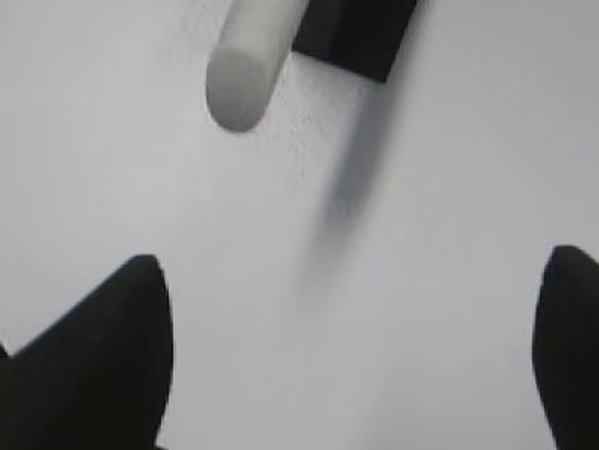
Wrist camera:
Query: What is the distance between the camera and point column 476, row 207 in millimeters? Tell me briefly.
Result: About 333 mm.
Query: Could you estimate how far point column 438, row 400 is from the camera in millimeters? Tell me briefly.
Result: Point column 438, row 400 sits about 327 mm away.
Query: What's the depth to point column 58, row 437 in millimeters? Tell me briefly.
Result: Its depth is about 82 mm.
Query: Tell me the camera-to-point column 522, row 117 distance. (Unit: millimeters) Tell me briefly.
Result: The camera is 335 mm from point column 522, row 117.
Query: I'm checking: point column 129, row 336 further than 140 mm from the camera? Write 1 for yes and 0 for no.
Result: 0
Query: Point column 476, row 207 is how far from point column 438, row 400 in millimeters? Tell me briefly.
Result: roughly 86 mm
